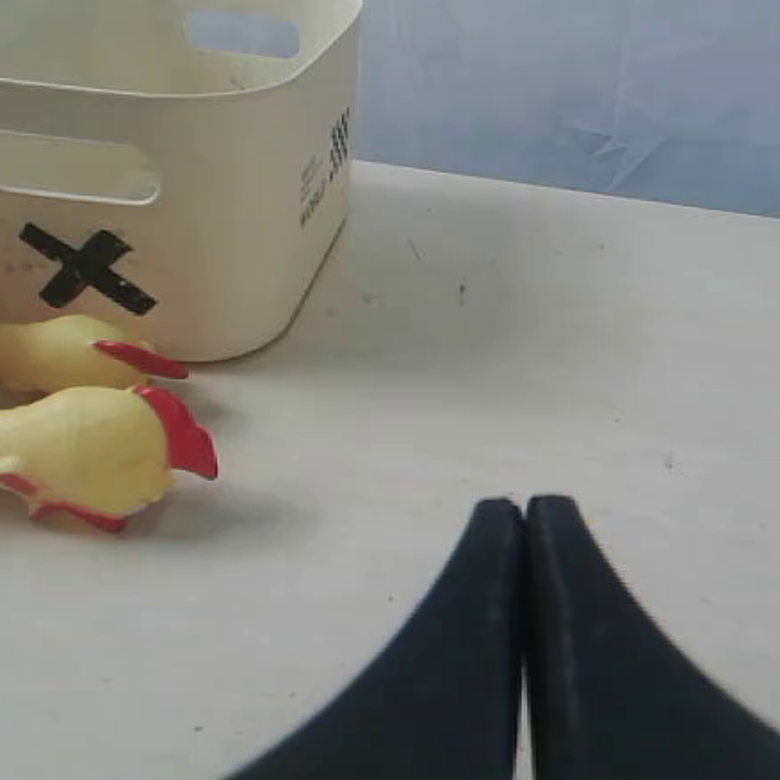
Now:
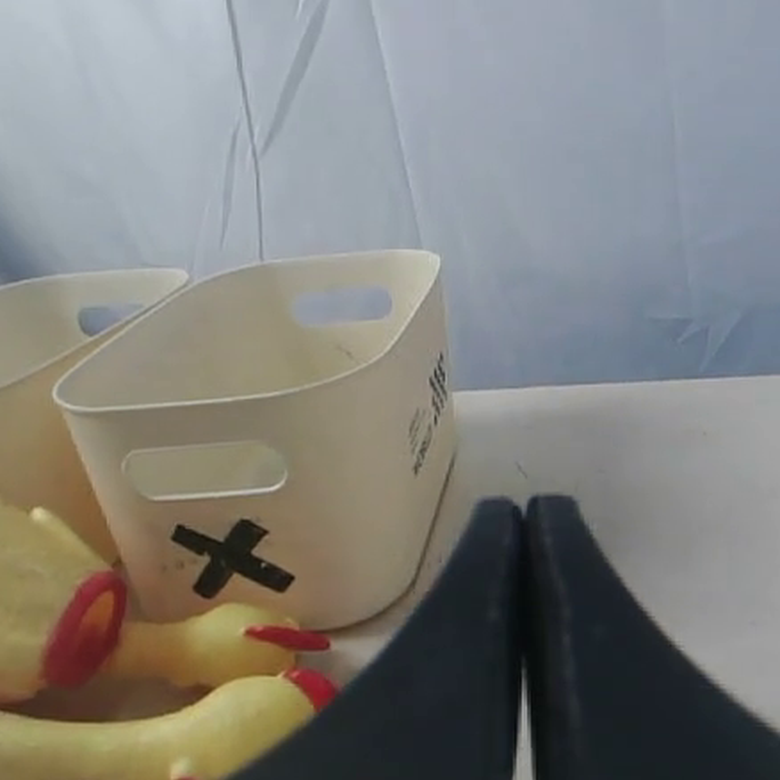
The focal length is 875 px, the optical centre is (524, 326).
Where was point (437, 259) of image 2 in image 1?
[357, 0]
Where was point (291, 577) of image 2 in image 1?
[152, 302]
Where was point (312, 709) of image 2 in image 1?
[161, 427]
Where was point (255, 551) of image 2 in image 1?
[114, 266]
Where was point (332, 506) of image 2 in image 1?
[206, 235]
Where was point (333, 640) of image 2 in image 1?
[193, 371]
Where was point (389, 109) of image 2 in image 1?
out of view
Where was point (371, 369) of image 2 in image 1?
[270, 94]
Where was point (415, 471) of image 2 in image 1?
[303, 221]
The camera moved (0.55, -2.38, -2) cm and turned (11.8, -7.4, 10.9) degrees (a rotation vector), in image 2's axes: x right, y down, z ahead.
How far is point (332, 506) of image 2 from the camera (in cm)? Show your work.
In image 1: (206, 235)
Lens distortion: small
Without the rotation = (206, 235) rotated by (-11.8, 7.4, -10.9) degrees = (333, 465)
Parallax in y = 465 - 506 = -41 px
Pixels from centre = 465 - 326 = 139 px
Depth = (focal length * move down - pixels from centre * move ahead) / parallax = (875 * (-2.38) - 139 * (-2)) / (-41) = (-2082.5 - (-278)) / (-41) = -1804.5 / (-41) = 44.0 cm
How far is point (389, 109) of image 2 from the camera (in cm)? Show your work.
In image 1: out of view, so can't triangulate
Depth by eye: about 80.5 cm
